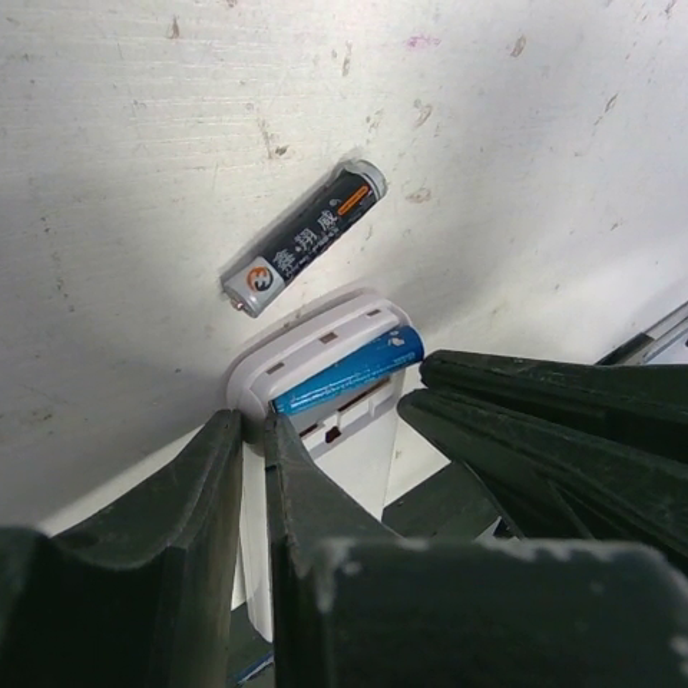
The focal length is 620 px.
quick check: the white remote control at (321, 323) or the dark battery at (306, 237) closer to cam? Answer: the dark battery
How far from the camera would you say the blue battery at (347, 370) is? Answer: 15.6 cm
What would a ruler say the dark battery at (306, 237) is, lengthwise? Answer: 4.2 cm
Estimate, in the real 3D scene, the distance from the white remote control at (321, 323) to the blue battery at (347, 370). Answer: 1.4 cm
